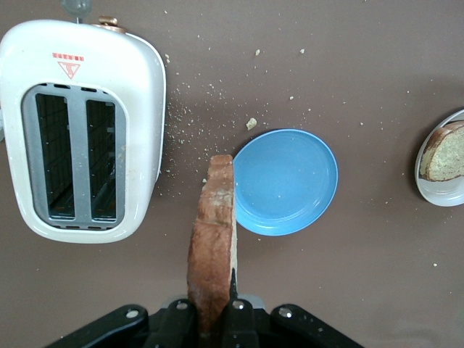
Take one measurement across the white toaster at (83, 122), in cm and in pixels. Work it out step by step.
Real span ≈ 21.6 cm
Opposite edges: (83, 24), (83, 242)
Apparent span = 242 − 24 = 218 px
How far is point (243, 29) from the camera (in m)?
0.393
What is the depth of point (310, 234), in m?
0.556
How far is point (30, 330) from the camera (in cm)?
54.3
